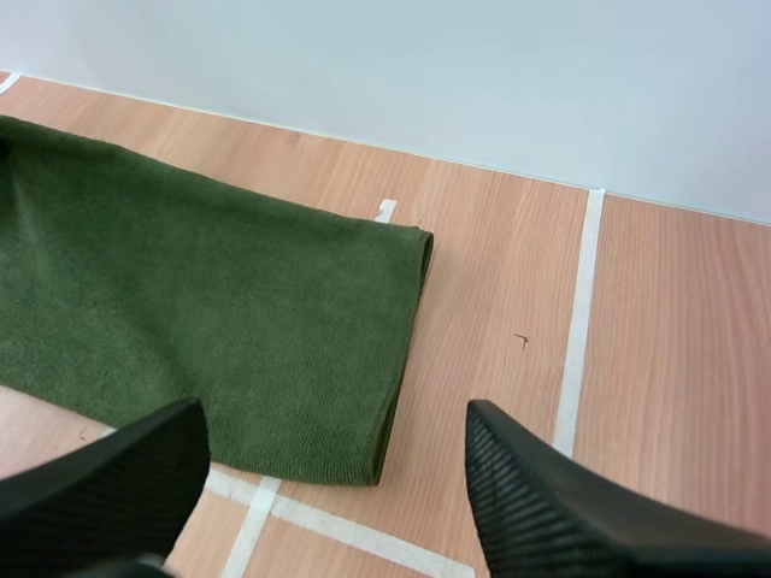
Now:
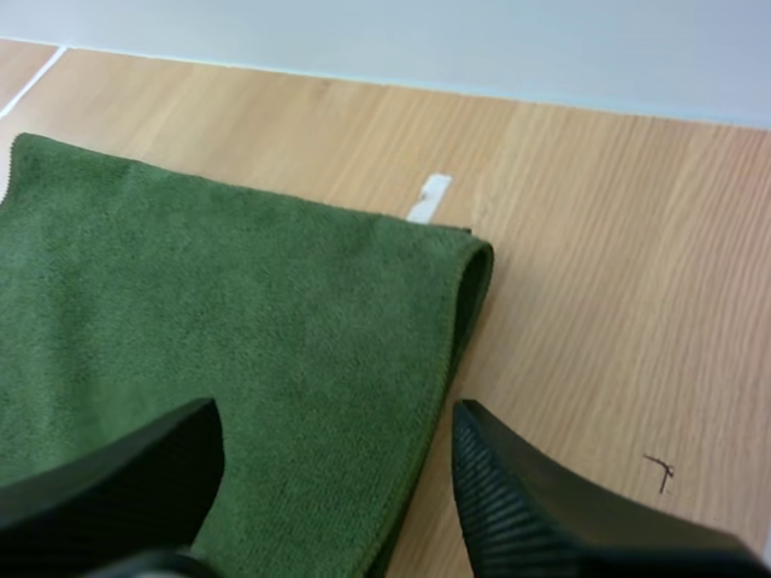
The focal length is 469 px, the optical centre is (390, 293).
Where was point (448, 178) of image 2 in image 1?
[395, 202]
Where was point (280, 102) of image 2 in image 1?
[262, 144]
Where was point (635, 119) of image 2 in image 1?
[494, 173]
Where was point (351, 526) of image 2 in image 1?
[376, 383]
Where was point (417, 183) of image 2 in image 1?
[375, 204]
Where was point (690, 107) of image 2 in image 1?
[520, 171]
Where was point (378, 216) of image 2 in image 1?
[361, 220]
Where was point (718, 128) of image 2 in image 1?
[533, 182]
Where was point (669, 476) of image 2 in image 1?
[526, 342]
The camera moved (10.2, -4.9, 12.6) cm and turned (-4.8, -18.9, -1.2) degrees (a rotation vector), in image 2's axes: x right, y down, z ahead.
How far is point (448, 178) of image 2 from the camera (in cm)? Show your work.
Same point in image 1: (395, 202)
Lens distortion: small
Corrected for the turn = (395, 202) rotated by (4.8, 18.9, 1.2) degrees = (561, 155)
Parallax in x = 561 - 448 = 113 px
Pixels from centre = 561 - 390 = 171 px
Depth = (focal length · move right - pixels from centre · move ahead) / parallax = (469 · 10.2 - 171 · 12.6) / 113 = (4783.8 - 2154.6) / 113 = 2629.2 / 113 = 23.3 cm
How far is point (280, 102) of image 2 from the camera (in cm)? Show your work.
Same point in image 1: (262, 144)
Lens distortion: small
Corrected for the turn = (262, 144) rotated by (4.8, 18.9, 1.2) degrees = (422, 104)
Parallax in x = 422 - 280 = 142 px
Pixels from centre = 422 - 390 = 32 px
Depth = (focal length · move right - pixels from centre · move ahead) / parallax = (469 · 10.2 - 32 · 12.6) / 142 = (4783.8 - 403.2) / 142 = 4380.6 / 142 = 30.8 cm
